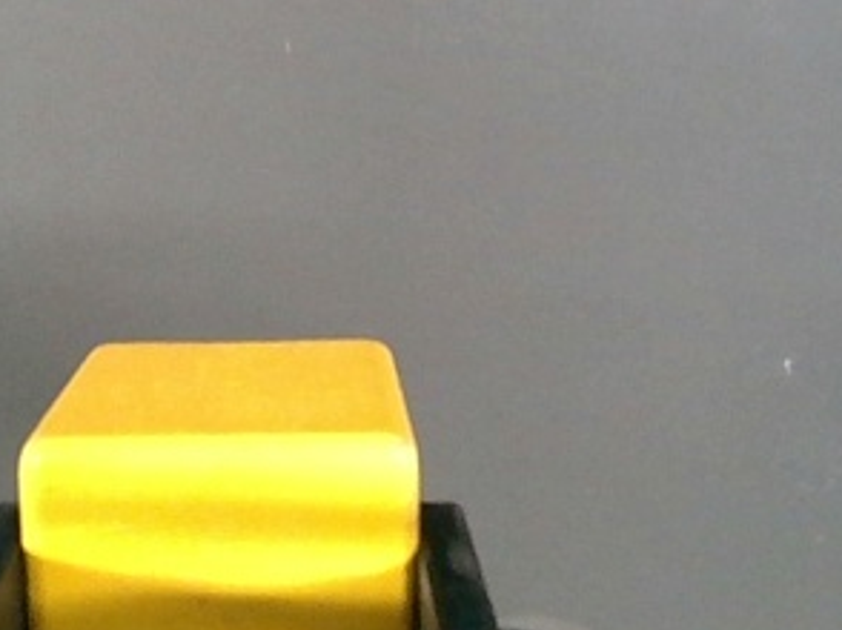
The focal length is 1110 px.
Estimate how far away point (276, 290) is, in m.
0.598
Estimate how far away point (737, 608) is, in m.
0.611
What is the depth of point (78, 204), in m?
0.599
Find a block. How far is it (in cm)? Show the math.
Position in the image: (219, 568)
Edge pixels: (28, 579), (417, 572)
Size in the image = sqrt((417 - 28)**2 + (579 - 572)**2) = 389 px
Actual size ~ 5.0 cm
Distance = focal length * actual size / size in the image = 1110 * 5.0 / 389 = 14.3 cm
